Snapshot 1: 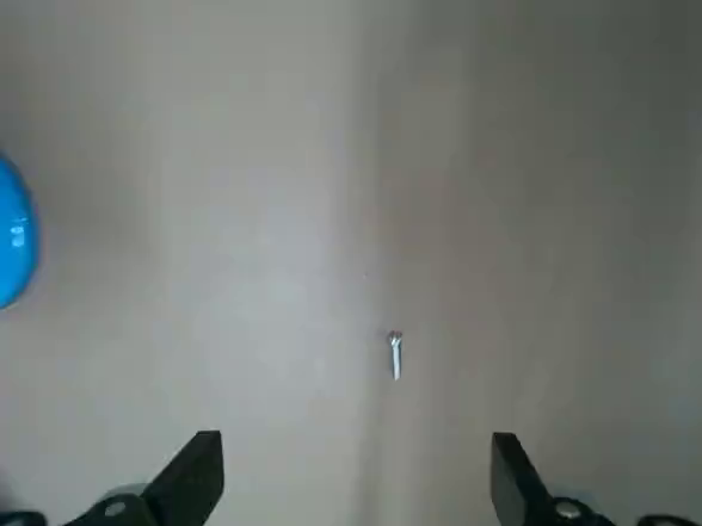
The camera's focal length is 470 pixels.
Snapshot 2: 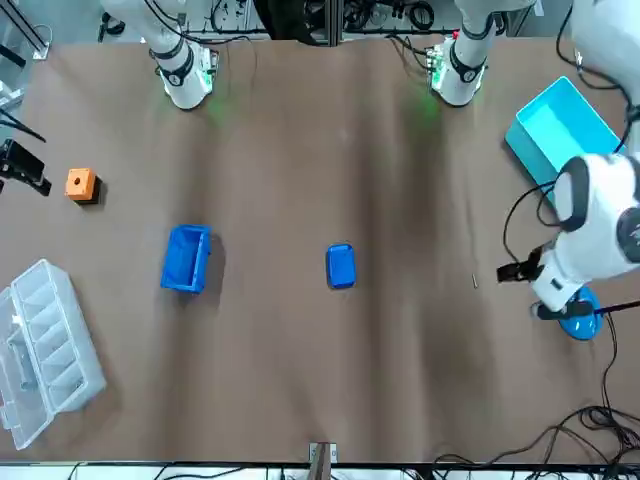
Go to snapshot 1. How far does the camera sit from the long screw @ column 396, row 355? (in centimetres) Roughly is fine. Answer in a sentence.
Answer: It's 33 cm away.
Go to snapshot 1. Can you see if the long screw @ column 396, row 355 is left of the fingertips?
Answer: No.
